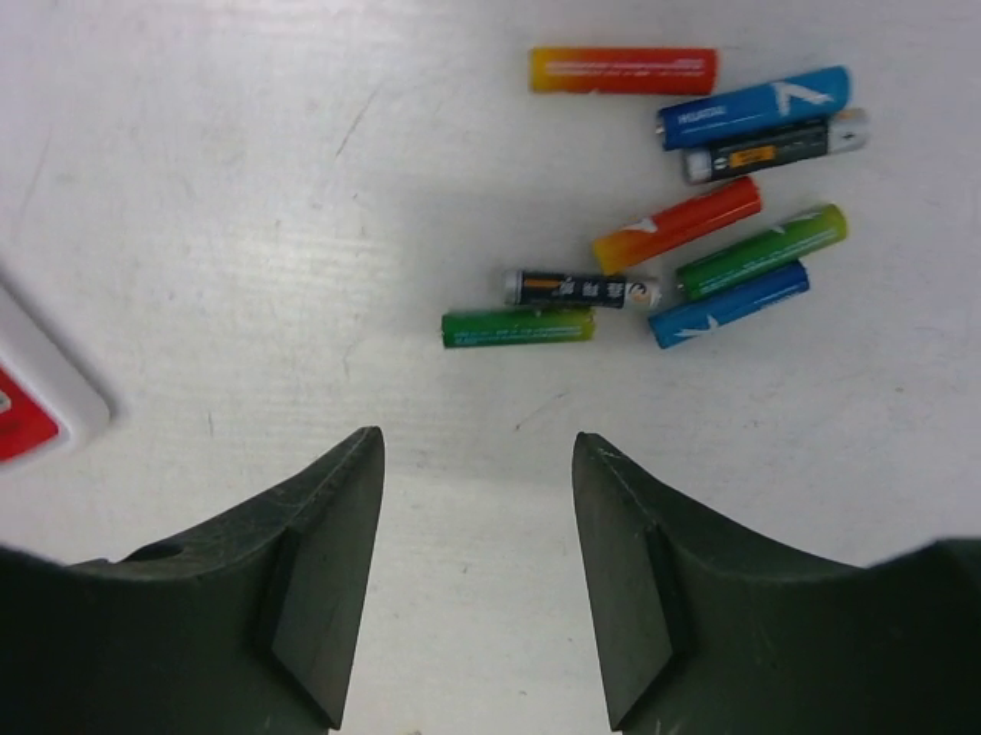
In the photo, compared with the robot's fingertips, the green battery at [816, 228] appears higher.
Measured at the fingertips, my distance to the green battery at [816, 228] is 10.2 cm.
